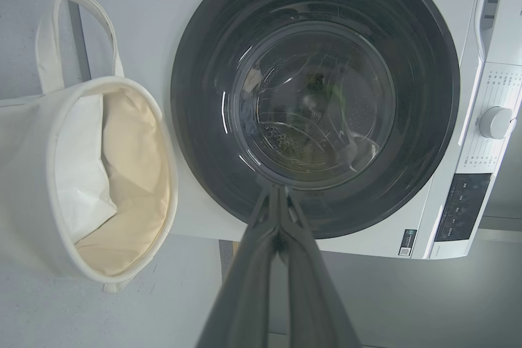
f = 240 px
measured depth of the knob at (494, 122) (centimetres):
42.0
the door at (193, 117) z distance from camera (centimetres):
42.2
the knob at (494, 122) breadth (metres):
0.056
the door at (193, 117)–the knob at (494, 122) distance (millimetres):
547
